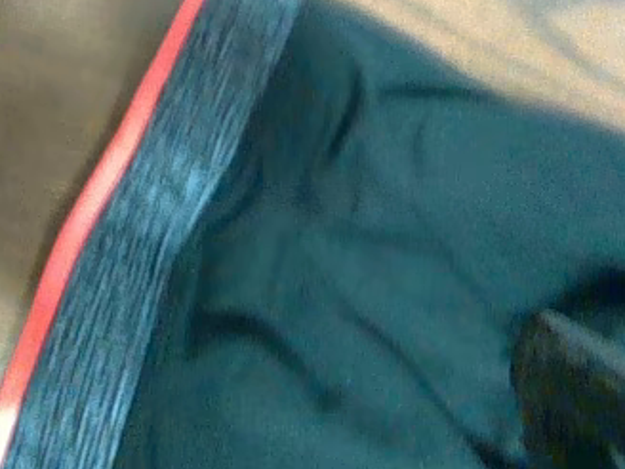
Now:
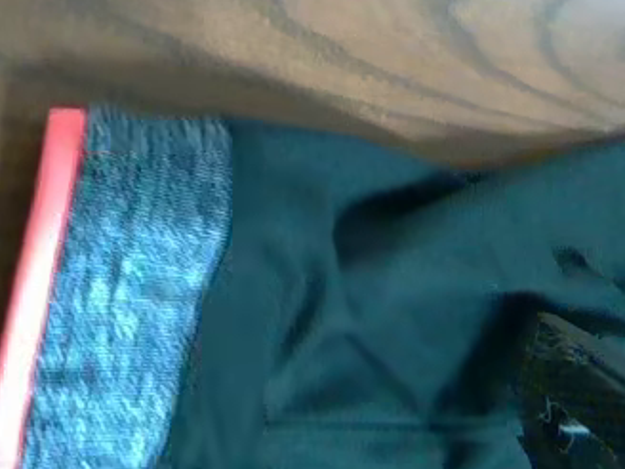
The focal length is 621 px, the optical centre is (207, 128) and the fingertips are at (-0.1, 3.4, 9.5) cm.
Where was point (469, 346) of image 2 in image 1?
[548, 296]
